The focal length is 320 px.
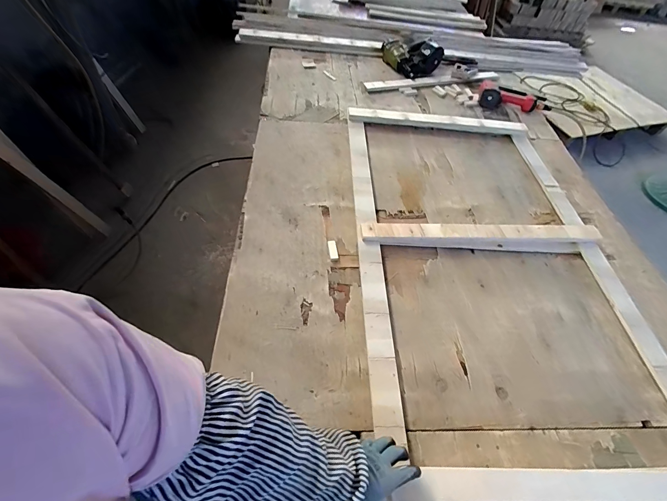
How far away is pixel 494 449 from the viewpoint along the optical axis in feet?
2.220

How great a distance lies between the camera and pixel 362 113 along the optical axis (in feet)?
4.232

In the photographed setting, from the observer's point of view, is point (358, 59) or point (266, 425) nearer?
point (266, 425)

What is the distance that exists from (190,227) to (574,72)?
7.647 ft

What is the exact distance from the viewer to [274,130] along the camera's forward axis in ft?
4.283

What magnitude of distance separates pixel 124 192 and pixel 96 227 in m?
0.358

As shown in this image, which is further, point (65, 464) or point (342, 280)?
point (342, 280)

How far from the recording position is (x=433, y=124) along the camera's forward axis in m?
1.307

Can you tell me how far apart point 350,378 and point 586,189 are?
1.167m

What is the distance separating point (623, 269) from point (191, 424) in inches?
50.85

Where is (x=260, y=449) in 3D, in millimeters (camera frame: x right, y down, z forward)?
(-81, 221, 358)

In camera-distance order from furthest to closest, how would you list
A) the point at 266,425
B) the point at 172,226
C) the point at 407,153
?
the point at 172,226
the point at 407,153
the point at 266,425

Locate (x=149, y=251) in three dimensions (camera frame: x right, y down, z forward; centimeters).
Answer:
(-101.2, 0.3, 177.3)

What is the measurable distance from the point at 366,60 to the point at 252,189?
3.215 feet

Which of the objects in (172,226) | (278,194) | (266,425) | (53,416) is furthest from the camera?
(172,226)

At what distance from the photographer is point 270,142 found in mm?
1265

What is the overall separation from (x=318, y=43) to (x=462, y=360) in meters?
1.636

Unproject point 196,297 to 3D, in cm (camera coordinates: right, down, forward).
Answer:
(-68.1, 23.4, 160.5)

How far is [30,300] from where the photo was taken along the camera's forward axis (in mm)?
182

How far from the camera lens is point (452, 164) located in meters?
1.223

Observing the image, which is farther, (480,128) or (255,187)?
(480,128)

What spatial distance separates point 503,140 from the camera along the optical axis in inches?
53.12

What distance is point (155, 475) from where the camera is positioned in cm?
25.4
